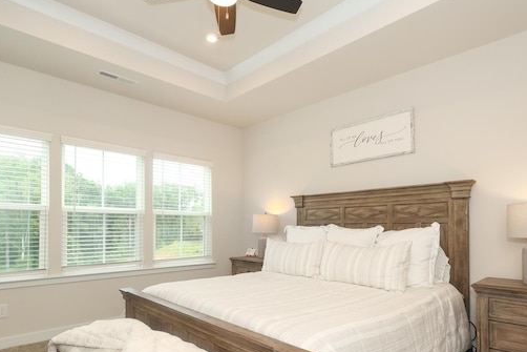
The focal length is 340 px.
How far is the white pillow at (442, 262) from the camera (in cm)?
291.0
